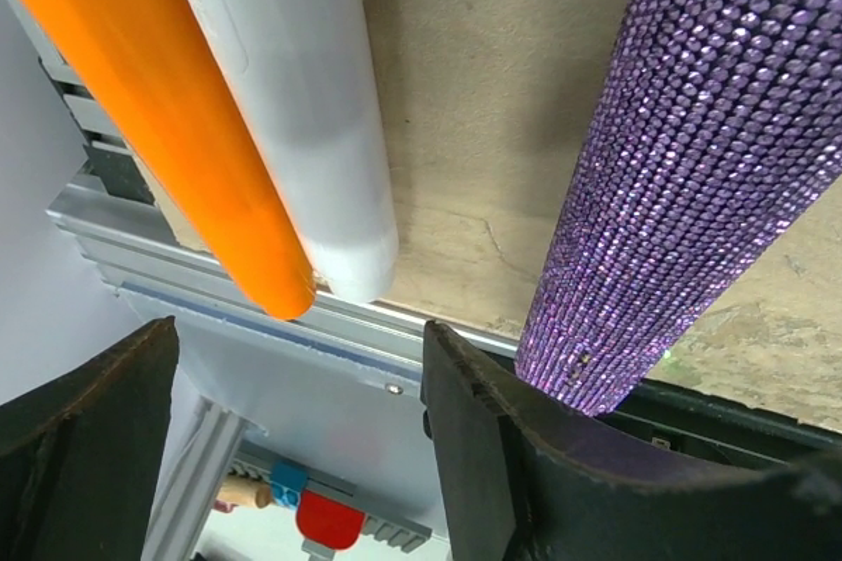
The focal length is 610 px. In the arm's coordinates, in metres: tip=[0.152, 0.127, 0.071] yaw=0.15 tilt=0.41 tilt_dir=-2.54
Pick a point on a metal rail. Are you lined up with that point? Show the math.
Metal rail: pixel (193, 273)
Going straight down, the gripper lands at: (353, 210)
Offset right in the image ≈ -0.090 m
Offset up in the image ≈ -0.139 m
Image right, in the arm's axes = (cos(yaw), sin(yaw)) = (cos(0.15), sin(0.15)) = (0.989, 0.149)
Image up, in the arm's axes = (-sin(yaw), cos(yaw)) = (-0.149, 0.989)
Move = offset right × image right + offset up × image up = -0.090 × (0.989, 0.149) + (-0.139) × (-0.149, 0.989) = (-0.068, -0.151) m
Goal = tip + move = (0.152, 0.127) + (-0.068, -0.151) = (0.084, -0.024) m
Distance to move = √((-0.068)² + (-0.151)²) = 0.166 m
Lined up (within 0.02 m)? 0.166 ≥ 0.02, so no
